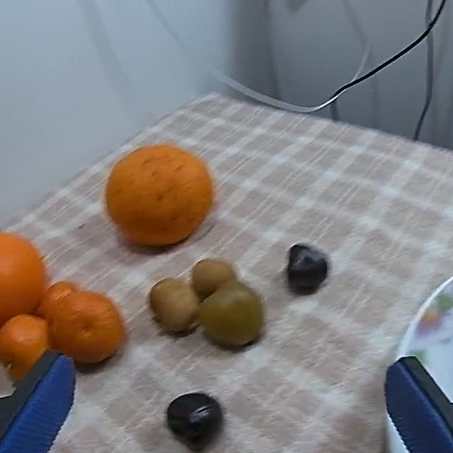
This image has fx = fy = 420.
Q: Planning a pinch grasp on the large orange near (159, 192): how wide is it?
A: About 7.0cm across.
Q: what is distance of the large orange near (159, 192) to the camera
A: Looks like 25.7cm.
